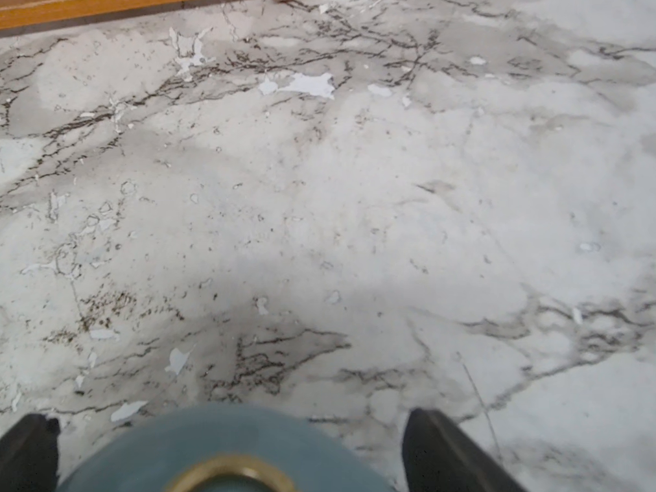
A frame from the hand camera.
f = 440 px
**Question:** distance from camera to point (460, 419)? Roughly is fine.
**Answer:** Point (460, 419) has a depth from the camera of 16 cm.

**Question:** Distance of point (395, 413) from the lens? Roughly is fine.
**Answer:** Relative to the camera, point (395, 413) sits at a depth of 16 cm.

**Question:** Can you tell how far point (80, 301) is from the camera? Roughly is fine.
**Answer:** Point (80, 301) sits 15 cm from the camera.

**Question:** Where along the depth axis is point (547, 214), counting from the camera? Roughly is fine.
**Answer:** The camera is separated from point (547, 214) by 19 cm.

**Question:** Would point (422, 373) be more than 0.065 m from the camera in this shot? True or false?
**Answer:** True

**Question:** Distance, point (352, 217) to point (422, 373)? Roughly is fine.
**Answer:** The distance of point (352, 217) from point (422, 373) is about 5 cm.

